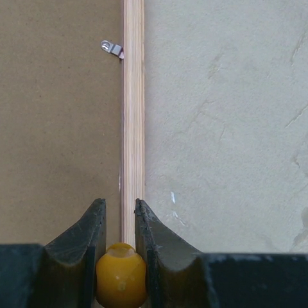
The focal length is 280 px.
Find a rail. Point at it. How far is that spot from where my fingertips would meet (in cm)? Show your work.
Where the fingertips would meet: at (122, 207), depth ≈ 14.8 cm
Rail: at (132, 115), depth ≈ 20.6 cm
Forward = object depth - fingertip depth = 20.6 - 14.8 = 5.8 cm
Right of the fingertips ≈ 0.7 cm
Down from the fingertips ≈ -5.7 cm
Straight-line distance = √(forward² + right² + down²) = √(5.8² + 0.7² + (-5.7)²) = 8.2 cm
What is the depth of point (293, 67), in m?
0.249
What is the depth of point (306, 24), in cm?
25.3
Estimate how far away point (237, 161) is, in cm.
23.6
